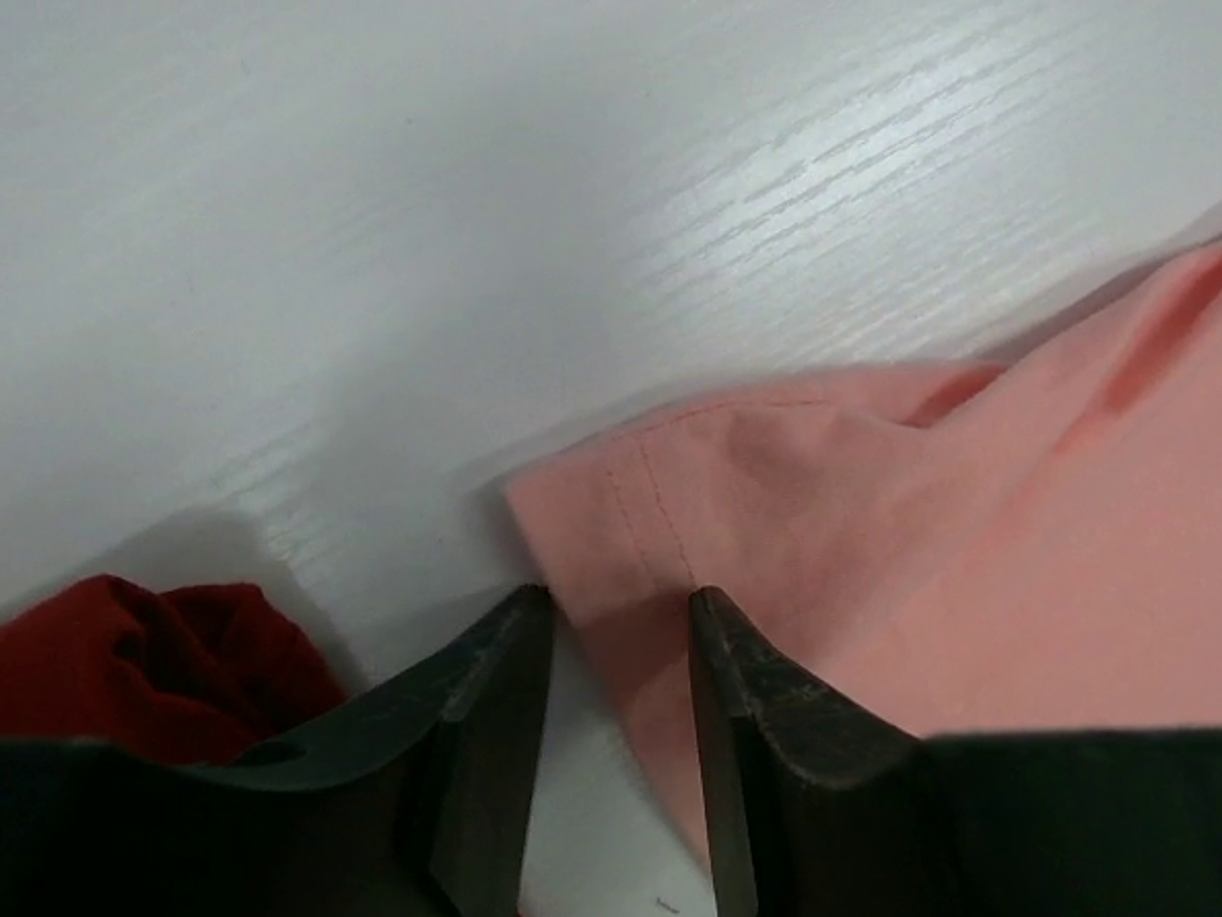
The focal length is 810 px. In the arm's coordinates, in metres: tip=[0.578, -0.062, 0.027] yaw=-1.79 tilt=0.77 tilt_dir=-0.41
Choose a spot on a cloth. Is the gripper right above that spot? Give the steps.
Cloth: at (1043, 540)
Going straight down, the gripper lands at: (612, 593)
Offset right in the picture ≈ 0.090 m
Offset up in the picture ≈ 0.006 m
Picture right, in the arm's axes = (cos(yaw), sin(yaw)) = (cos(-1.79), sin(-1.79)) = (-0.217, -0.976)
Picture up, in the arm's axes = (-sin(yaw), cos(yaw)) = (0.976, -0.217)
Move = offset right × picture right + offset up × picture up = 0.090 × (-0.217, -0.976) + 0.006 × (0.976, -0.217) = (-0.014, -0.089) m
New position = tip + move = (0.578, -0.062) + (-0.014, -0.089) = (0.564, -0.151) m
Length of the move = √((-0.014)² + (-0.089)²) = 0.090 m
Lined up (within 0.02 m)? 0.090 ≥ 0.02, so no
